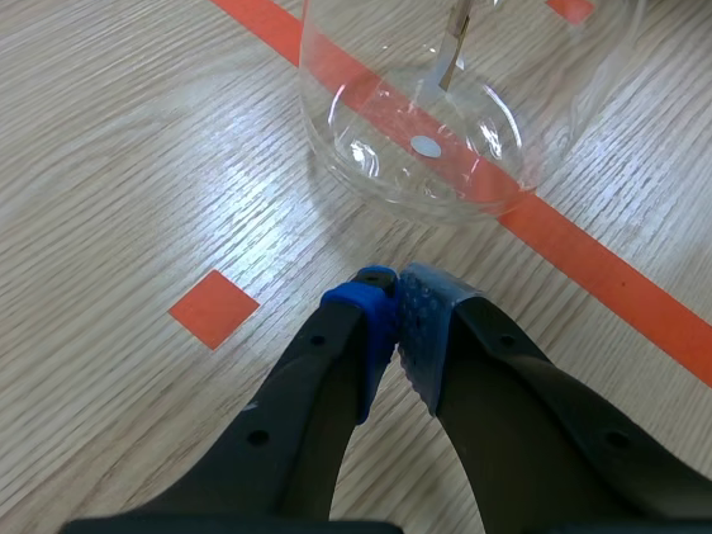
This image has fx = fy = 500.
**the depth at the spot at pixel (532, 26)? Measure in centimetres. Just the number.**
22.6

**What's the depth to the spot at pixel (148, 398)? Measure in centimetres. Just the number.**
14.3

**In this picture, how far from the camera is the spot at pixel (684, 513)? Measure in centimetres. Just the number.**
6.5

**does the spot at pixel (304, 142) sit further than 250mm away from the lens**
No.

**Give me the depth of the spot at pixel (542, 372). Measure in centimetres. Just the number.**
9.7

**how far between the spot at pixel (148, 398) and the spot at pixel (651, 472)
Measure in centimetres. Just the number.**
12.5

